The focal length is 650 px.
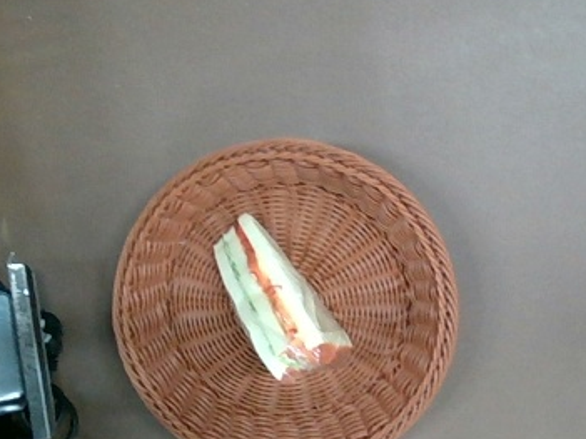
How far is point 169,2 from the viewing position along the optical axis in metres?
0.584

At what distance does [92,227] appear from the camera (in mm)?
605

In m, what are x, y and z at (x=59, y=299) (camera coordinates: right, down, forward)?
(-0.220, 0.076, 0.613)

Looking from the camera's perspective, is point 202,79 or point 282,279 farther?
point 202,79

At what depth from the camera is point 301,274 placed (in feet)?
1.894

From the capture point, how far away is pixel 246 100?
585 millimetres

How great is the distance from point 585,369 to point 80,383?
0.479 m

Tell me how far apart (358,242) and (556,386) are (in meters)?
0.233

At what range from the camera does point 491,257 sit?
1.910 feet

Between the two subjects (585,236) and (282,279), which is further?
(585,236)

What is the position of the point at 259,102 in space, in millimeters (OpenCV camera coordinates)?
(-29, -102, 585)

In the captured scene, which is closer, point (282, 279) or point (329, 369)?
point (282, 279)

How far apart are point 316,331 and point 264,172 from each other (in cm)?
15.3

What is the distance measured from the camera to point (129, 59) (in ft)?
1.937

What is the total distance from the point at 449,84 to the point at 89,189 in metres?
0.336

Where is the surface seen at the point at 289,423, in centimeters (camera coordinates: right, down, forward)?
(-0.3, 19.1, 59.1)

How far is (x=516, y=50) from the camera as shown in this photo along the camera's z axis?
0.566 m

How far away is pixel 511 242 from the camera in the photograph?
0.580 m

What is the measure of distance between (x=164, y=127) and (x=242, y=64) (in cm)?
9.0

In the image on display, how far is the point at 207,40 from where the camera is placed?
58.4 centimetres

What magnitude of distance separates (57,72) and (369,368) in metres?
0.387
